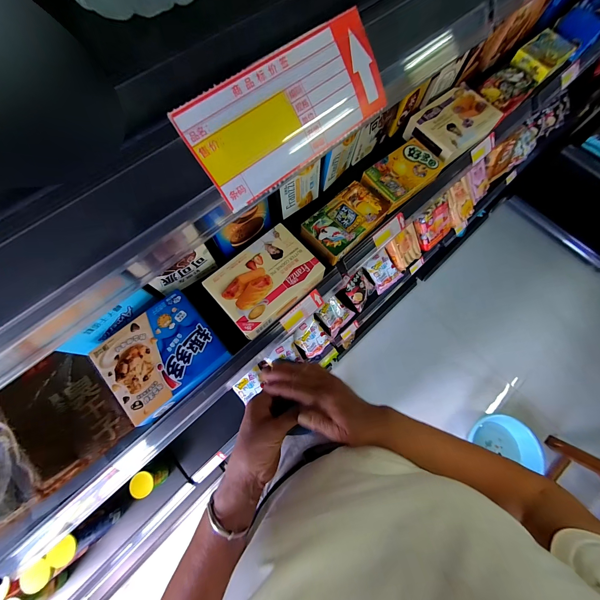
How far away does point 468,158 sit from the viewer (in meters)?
0.610

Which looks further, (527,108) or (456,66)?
(527,108)

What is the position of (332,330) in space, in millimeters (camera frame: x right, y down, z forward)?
(127, 122, 1043)

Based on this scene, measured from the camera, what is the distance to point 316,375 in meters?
0.373

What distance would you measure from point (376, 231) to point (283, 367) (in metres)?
0.336

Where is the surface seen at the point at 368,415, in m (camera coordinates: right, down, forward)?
(0.093, 0.156, 0.357)

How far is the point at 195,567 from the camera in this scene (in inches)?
10.89

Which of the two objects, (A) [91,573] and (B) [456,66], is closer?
(B) [456,66]

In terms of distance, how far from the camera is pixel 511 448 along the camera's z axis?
124.7 centimetres

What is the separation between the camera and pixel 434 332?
186.0cm

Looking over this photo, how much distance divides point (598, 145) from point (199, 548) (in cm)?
230.6

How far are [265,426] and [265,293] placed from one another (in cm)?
19.9

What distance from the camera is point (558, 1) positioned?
68.5 centimetres

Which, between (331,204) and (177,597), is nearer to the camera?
(177,597)

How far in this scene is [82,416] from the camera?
0.404m

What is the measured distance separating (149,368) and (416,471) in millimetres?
378

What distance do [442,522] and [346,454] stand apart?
0.128 metres

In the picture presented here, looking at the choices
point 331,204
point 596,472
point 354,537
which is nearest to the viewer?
point 354,537

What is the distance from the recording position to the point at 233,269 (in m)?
0.444

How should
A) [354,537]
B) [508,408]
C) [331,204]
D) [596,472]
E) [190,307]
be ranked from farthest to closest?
[508,408] → [596,472] → [331,204] → [190,307] → [354,537]

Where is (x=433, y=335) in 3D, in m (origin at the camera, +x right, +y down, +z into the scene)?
(0.936, 0.247, 1.851)

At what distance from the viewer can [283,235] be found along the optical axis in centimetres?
46.7

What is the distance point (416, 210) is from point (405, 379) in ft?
5.234
